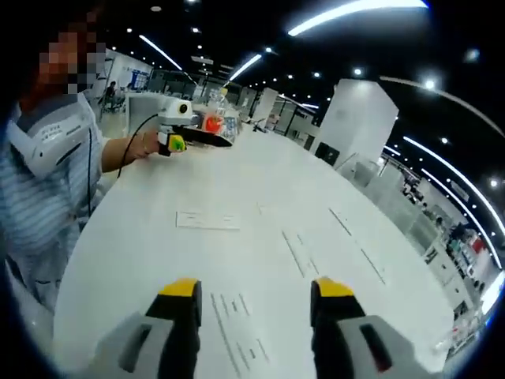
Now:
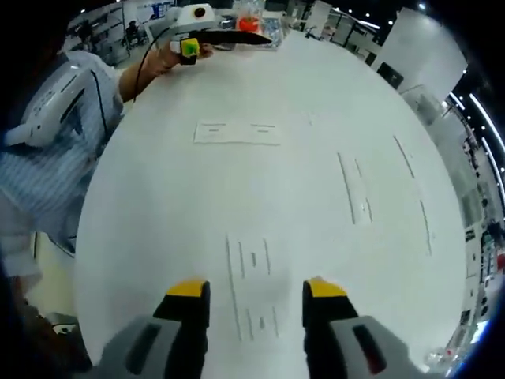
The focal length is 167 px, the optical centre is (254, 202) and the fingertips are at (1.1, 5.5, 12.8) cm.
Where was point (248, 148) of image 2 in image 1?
[216, 233]
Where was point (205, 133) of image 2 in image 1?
[184, 219]
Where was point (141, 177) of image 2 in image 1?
[131, 244]
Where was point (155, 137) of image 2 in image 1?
[141, 215]
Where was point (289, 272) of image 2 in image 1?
[263, 314]
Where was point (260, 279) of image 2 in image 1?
[242, 319]
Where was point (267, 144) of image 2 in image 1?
[230, 230]
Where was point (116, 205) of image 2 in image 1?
[106, 262]
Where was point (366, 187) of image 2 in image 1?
[309, 251]
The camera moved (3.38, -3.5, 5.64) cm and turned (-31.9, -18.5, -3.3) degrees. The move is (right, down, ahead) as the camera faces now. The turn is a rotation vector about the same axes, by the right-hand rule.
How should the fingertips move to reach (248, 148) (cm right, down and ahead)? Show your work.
In image 1: (216, 233)
Lens distortion: small
Without the rotation = (216, 233) rotated by (31.9, 18.5, 3.3) degrees = (273, 135)
Disparity in x = 273 - 248 = 25 px
Pixels from centre = 273 - 254 = 19 px
Depth = (focal length · move right - pixels from centre · move ahead) / disparity = (167 · 3.38 - 19 · 5.64) / 25 = (564.46 - 107.16) / 25 = 457.3 / 25 = 18.3 cm
Right of the camera ≈ -0.6 cm
Down from the camera ≈ -6.2 cm
Offset = (right, down, depth) - fingertips = (-0.6, -6.2, 18.3) - (1.1, 5.5, 12.8) = (-1.7, -11.7, 5.5) cm
If I closed now, would that point be between the fingertips? no
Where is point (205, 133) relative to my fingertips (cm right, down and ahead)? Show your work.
In image 1: (184, 219)
Lens distortion: small
Without the rotation = (184, 219) rotated by (31.9, 18.5, 3.3) degrees = (241, 119)
Disparity in x = 241 - 205 = 36 px
Pixels from centre = 241 - 254 = -13 px
Depth = (focal length · move right - pixels from centre · move ahead) / disparity = (167 · 3.38 - (-13) · 5.64) / 36 = (564.46 - (-73.32)) / 36 = 637.78 / 36 = 17.7 cm
Right of the camera ≈ -5.7 cm
Down from the camera ≈ -8.1 cm
Offset = (right, down, depth) - fingertips = (-5.7, -8.1, 17.7) - (1.1, 5.5, 12.8) = (-6.8, -13.6, 4.9) cm
If I closed now, would that point be between the fingertips? no
